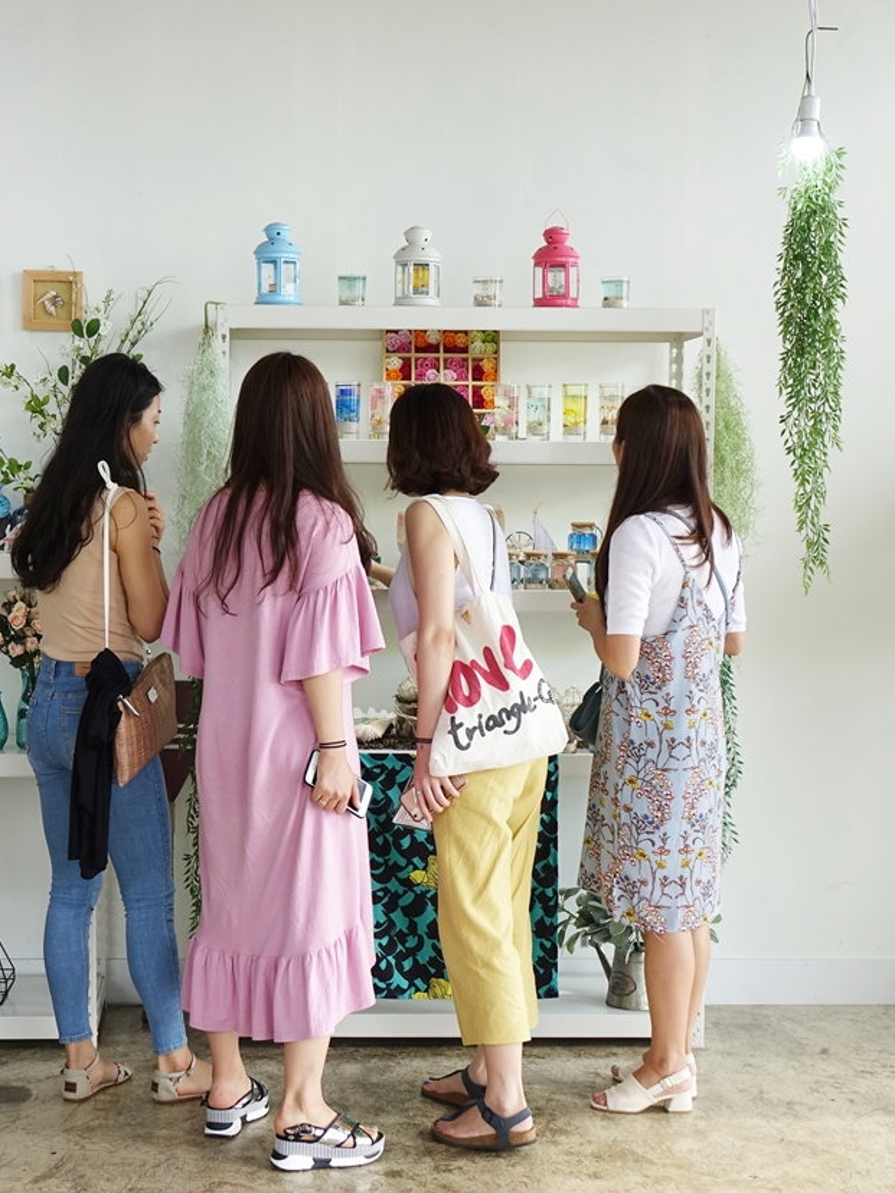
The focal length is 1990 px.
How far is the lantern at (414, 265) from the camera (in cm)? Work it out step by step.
Edges: (417, 225), (416, 305)
Actual size ~ 19.6 cm
Size in the image = sqrt((417 - 416)**2 + (305 - 225)**2) = 80 px
Depth = focal length * actual size / size in the image = 1990 * 19.6 / 80 = 487.6 cm
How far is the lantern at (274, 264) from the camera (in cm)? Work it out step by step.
Edges: (275, 222), (277, 304)
Actual size ~ 20.0 cm
Size in the image = sqrt((277 - 275)**2 + (304 - 222)**2) = 82 px
Depth = focal length * actual size / size in the image = 1990 * 20.0 / 82 = 485.4 cm
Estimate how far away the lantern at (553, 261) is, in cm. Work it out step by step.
Edges: (556, 226), (556, 307)
Actual size ~ 19.8 cm
Size in the image = 307 - 226 = 81 px
Depth = focal length * actual size / size in the image = 1990 * 19.8 / 81 = 486.4 cm
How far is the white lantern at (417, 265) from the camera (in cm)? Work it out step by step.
Edges: (417, 225), (416, 305)
Actual size ~ 19.6 cm
Size in the image = sqrt((417 - 416)**2 + (305 - 225)**2) = 80 px
Depth = focal length * actual size / size in the image = 1990 * 19.6 / 80 = 487.6 cm
